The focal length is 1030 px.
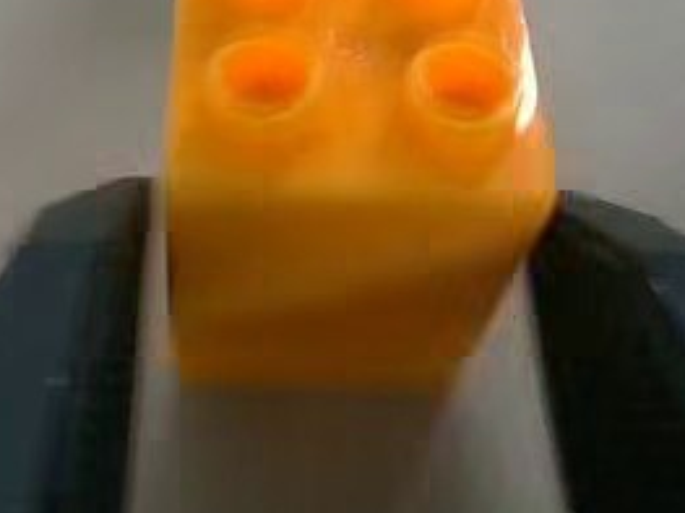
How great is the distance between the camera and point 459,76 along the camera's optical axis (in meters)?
0.087

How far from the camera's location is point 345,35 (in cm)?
9.2

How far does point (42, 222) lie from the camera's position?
0.286ft

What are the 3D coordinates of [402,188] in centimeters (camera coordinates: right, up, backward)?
(0.5, 0.6, -8.5)

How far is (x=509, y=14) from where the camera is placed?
93mm

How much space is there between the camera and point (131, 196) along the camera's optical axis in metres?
0.095

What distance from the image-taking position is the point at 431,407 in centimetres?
10.6

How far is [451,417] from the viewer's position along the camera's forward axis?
0.345ft

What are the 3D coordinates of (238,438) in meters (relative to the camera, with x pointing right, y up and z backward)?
(-0.010, -0.018, -0.103)

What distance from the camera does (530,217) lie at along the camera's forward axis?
8.8 centimetres

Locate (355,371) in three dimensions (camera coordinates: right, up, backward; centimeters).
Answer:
(0.1, -1.1, -10.4)

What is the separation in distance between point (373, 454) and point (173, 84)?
0.136 feet

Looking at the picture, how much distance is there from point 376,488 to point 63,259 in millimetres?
39

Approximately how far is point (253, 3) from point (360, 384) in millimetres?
39

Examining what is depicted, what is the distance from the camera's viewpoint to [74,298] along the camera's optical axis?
0.076 metres
